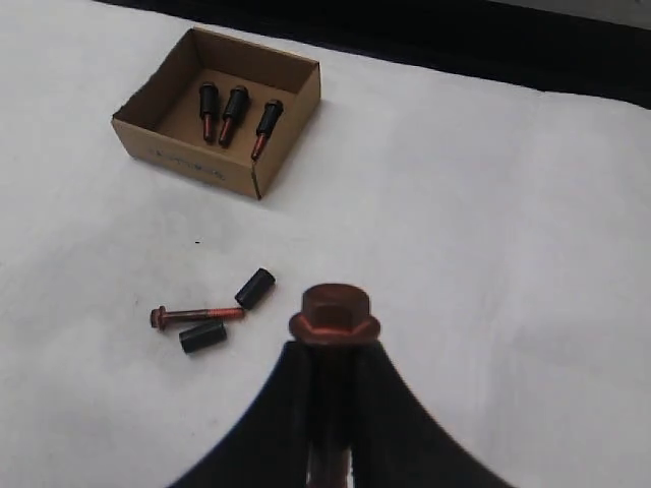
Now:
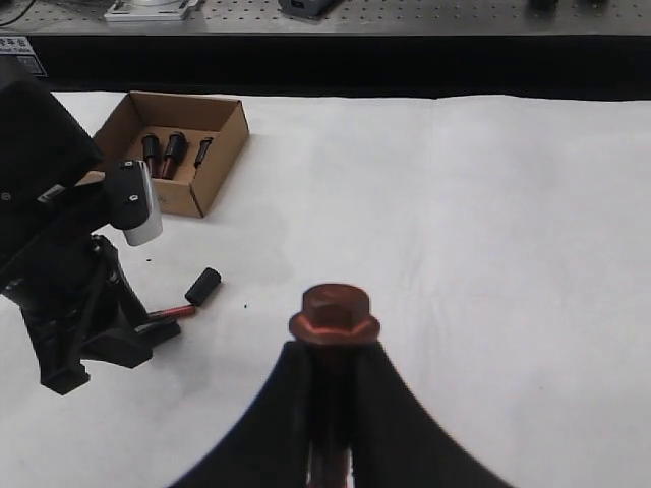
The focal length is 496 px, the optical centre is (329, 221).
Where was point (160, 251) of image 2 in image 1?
[210, 234]
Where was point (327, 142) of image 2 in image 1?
[408, 127]
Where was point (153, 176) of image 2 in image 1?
[209, 140]
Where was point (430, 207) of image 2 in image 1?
[521, 233]
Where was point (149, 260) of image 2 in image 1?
[197, 243]
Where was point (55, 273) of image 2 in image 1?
moved
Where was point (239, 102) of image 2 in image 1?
[317, 64]
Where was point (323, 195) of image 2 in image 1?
[399, 195]
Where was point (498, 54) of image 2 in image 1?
[628, 48]
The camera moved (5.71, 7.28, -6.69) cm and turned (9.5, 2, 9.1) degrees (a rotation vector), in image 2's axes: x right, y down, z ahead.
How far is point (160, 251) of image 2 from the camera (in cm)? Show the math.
Match in image 1: (210, 234)
Lens distortion: small
Without the rotation = (210, 234) rotated by (-9.5, -2, -9.1) degrees = (199, 338)
Disparity in y = 338 - 251 = 87 px
Pixels from centre = 338 - 221 = 117 px
Depth = (focal length * move down - pixels from centre * move ahead) / disparity = (496 * 7.28 - 117 * (-6.69)) / 87 = (3610.88 - (-782.73)) / 87 = 4393.61 / 87 = 50.5 cm
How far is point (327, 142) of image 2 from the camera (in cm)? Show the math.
Match in image 1: (408, 127)
Lens distortion: small
Without the rotation = (408, 127) rotated by (-9.5, -2, -9.1) degrees = (380, 201)
Disparity in y = 201 - 142 = 59 px
Pixels from centre = 201 - 221 = -20 px
Depth = (focal length * move down - pixels from centre * move ahead) / disparity = (496 * 7.28 - (-20) * (-6.69)) / 59 = (3610.88 - 133.8) / 59 = 3477.08 / 59 = 58.9 cm
